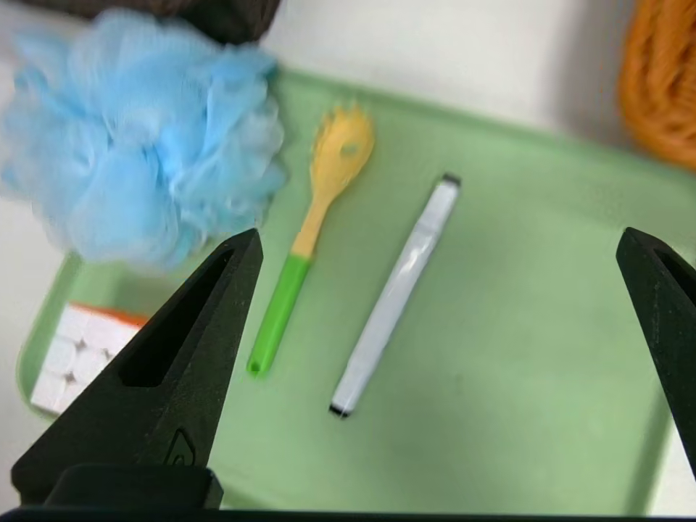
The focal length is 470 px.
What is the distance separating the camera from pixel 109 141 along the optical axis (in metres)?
0.233

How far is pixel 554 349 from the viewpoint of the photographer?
26.1 cm

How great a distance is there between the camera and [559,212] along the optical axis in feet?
0.912

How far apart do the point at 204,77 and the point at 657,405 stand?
29.8cm

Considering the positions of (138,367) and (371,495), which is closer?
(138,367)

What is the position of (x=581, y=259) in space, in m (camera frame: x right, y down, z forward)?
(0.140, -0.001, 0.268)

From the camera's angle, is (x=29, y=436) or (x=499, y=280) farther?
(x=29, y=436)

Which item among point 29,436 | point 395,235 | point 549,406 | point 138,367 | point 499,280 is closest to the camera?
point 138,367

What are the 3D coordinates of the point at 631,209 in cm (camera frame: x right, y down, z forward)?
(17.0, -3.1, 26.7)

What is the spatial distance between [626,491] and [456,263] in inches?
6.12

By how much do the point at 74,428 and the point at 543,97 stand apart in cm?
31.4

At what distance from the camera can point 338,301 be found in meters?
0.302

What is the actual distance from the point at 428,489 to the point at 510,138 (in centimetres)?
21.9

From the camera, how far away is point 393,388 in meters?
0.280

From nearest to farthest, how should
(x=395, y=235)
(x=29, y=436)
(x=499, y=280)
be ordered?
(x=499, y=280) < (x=395, y=235) < (x=29, y=436)

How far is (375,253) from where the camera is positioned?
304 mm

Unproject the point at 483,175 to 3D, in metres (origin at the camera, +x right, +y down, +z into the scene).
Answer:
(0.087, -0.055, 0.297)

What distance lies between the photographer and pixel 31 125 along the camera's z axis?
228 millimetres

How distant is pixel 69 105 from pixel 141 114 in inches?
1.22

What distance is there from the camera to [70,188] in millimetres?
232

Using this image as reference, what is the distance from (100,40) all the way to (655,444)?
344 mm

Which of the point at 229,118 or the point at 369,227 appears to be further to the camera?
the point at 369,227

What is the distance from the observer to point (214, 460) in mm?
292
